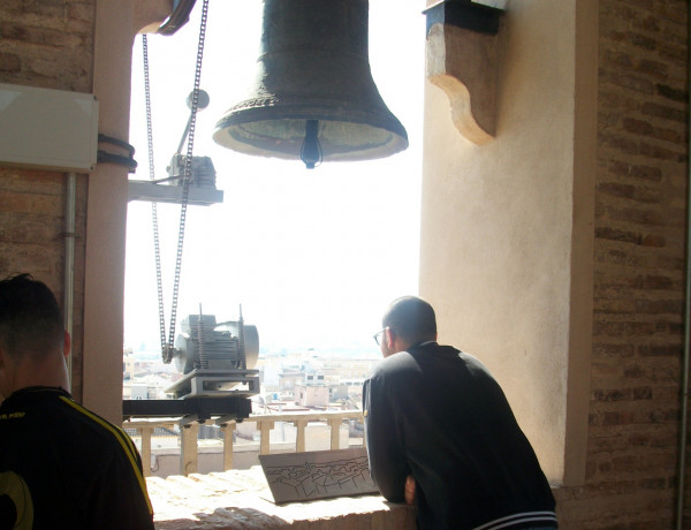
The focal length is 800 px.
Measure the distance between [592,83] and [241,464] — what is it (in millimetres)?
7488

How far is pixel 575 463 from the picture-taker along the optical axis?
353cm

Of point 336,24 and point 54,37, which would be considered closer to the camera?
point 54,37

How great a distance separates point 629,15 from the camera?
12.4 ft

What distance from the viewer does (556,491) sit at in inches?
136

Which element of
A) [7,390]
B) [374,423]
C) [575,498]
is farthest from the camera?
[575,498]

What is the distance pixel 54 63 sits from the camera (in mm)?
2582

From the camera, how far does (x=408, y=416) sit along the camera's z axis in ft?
9.52

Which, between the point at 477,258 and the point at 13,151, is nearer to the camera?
the point at 13,151

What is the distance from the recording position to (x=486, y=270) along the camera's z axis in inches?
158

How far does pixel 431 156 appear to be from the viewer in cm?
447

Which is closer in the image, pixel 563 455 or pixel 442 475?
pixel 442 475

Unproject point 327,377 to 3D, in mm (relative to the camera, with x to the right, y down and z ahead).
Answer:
(-256, 1613, 11453)

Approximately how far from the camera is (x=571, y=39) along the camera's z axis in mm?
3578

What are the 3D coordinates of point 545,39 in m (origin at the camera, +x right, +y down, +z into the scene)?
(0.94, -1.06, 3.76)

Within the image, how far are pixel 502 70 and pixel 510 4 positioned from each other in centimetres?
34

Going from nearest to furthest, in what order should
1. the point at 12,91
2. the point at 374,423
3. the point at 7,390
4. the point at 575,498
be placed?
the point at 7,390 → the point at 12,91 → the point at 374,423 → the point at 575,498

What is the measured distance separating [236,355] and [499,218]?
159 cm

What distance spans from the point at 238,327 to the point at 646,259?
198 centimetres

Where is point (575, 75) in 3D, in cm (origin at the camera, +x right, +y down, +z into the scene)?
(102, -84, 355)

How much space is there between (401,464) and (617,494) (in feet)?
4.23

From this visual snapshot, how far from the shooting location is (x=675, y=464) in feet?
12.7

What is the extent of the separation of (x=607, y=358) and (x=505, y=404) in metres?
0.87
